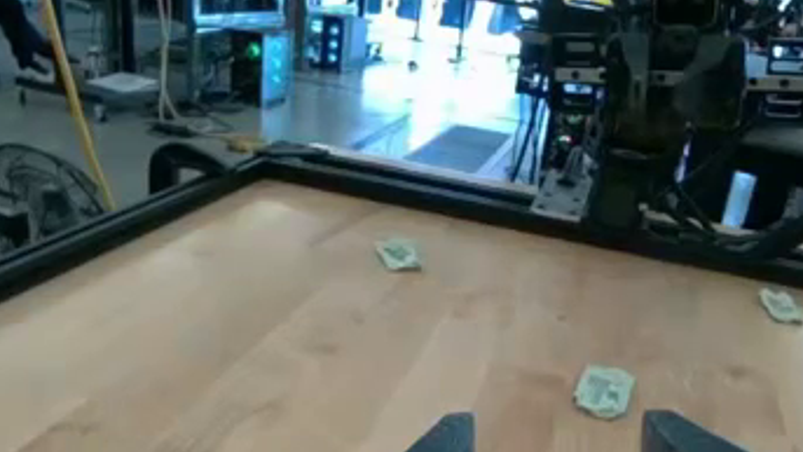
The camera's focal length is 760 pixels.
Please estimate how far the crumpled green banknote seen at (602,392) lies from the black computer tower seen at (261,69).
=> 206 in
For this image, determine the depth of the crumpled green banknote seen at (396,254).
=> 26 in
